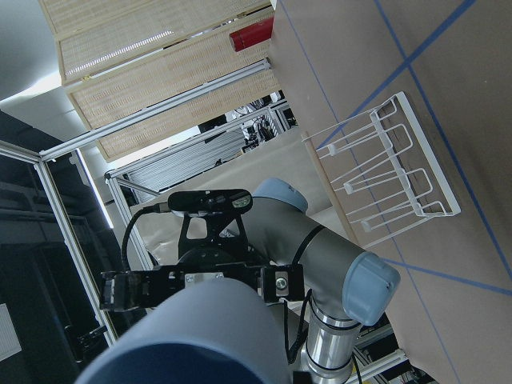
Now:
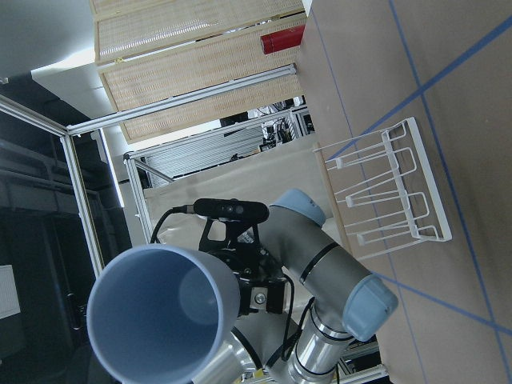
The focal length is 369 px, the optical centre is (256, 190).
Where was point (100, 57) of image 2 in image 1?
[66, 77]
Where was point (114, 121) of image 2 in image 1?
[89, 140]
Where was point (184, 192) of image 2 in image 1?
hidden
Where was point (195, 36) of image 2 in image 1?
[162, 44]
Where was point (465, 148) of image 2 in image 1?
[464, 115]
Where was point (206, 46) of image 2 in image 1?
[175, 52]
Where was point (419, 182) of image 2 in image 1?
[417, 158]
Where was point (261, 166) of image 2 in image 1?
[247, 167]
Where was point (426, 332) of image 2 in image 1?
[443, 312]
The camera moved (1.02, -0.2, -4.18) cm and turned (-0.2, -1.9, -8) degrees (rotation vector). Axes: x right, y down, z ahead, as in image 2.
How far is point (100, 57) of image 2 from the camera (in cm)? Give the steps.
Same point in image 1: (66, 77)
Lens distortion: small
Corrected for the turn = (66, 77) rotated by (0.2, 1.9, 8) degrees = (98, 53)
Shift in y = 53 - 57 = -4 px, too small to triangulate
Estimated depth ≈ 181.8 cm
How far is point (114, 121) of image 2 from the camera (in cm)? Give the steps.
Same point in image 1: (89, 140)
Lens distortion: small
Corrected for the turn = (89, 140) rotated by (0.2, 1.9, 8) degrees = (112, 118)
Shift in y = 118 - 121 = -3 px, too small to triangulate
Estimated depth ≈ 143.1 cm
